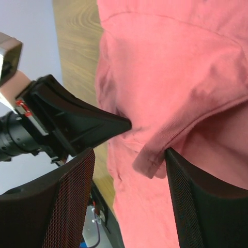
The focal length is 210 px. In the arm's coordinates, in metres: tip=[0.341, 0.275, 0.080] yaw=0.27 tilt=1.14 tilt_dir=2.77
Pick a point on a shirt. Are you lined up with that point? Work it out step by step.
Shirt: pixel (187, 67)
Spot straight below the gripper: (147, 147)
Error right in the image ≈ -0.002 m
Error up in the image ≈ 0.058 m
Image right, in the arm's axes = (cos(yaw), sin(yaw)) = (cos(0.27), sin(0.27)) = (0.964, 0.267)
Image up, in the arm's axes = (-sin(yaw), cos(yaw)) = (-0.267, 0.964)
Move = error right × image right + error up × image up = -0.002 × (0.964, 0.267) + 0.058 × (-0.267, 0.964) = (-0.017, 0.055) m
Goal = tip + move = (0.341, 0.275) + (-0.017, 0.055) = (0.324, 0.330) m
Length of the move = √((-0.017)² + 0.055²) = 0.058 m
Lined up (within 0.02 m)? 0.058 ≥ 0.02, so no
